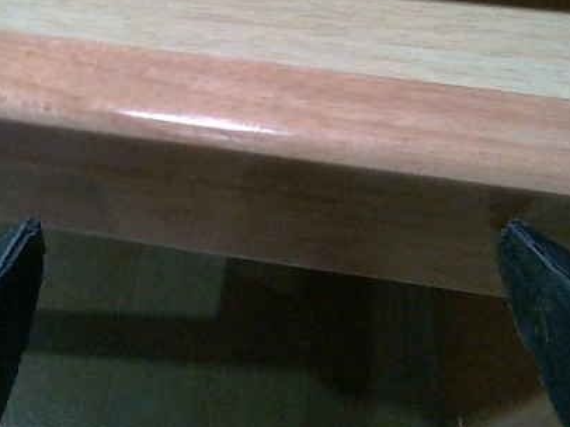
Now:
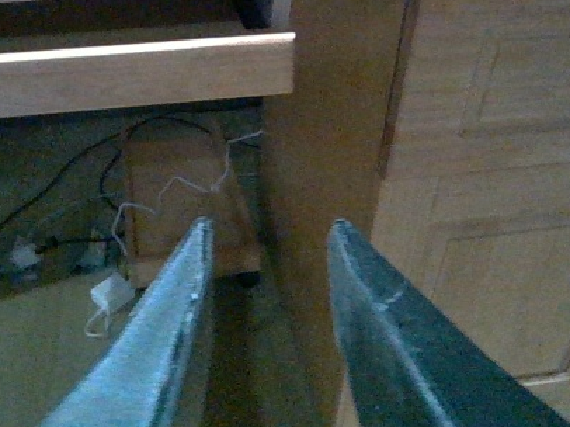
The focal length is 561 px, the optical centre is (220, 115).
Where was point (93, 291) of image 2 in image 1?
hidden
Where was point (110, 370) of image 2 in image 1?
on the gripper
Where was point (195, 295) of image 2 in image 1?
on the gripper
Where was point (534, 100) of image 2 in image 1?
out of view
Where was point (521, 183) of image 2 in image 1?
out of view
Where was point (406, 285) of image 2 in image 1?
on the gripper
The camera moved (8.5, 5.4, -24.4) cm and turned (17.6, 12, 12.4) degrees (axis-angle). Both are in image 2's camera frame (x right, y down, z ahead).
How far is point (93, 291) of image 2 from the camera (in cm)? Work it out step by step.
Match in image 1: hidden, so can't triangulate
Estimated depth ~ 108.3 cm
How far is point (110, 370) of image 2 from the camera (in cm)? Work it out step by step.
Match in image 1: it moves with the camera, so can't triangulate
Estimated depth ~ 6.5 cm
